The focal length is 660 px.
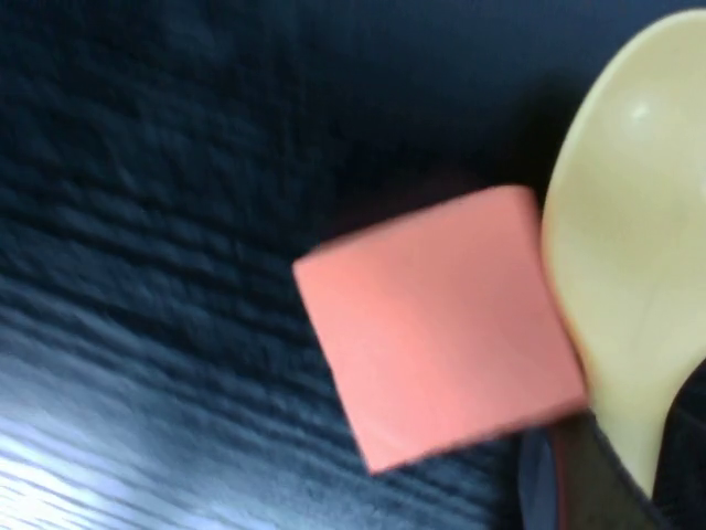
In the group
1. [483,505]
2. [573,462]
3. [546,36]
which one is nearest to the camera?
[573,462]

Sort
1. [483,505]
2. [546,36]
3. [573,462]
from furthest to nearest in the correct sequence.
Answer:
[483,505] → [546,36] → [573,462]

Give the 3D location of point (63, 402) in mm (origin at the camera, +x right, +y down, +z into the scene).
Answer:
(-64, 28, 150)

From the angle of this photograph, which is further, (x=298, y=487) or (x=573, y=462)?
(x=298, y=487)

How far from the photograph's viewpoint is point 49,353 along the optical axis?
148mm

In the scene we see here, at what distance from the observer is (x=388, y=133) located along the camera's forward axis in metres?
0.138

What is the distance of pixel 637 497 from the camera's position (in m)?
0.080

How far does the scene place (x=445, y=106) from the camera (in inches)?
5.38

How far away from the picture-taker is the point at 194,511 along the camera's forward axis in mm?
156

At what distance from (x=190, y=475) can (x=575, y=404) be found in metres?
0.090

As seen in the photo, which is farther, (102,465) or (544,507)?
(102,465)

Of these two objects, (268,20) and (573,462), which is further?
(268,20)

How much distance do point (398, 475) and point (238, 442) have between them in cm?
3.8

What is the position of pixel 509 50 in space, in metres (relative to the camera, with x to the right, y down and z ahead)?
(0.032, -0.045, 0.135)

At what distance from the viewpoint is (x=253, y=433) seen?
0.497 feet

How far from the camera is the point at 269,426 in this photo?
0.151m

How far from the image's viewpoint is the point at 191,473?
0.503 feet

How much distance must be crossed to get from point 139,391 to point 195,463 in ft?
0.069

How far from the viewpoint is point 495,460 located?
0.502 ft

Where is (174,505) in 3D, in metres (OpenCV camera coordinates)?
(-0.040, 0.053, 0.155)

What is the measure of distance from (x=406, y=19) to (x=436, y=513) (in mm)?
110

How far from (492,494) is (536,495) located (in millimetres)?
51
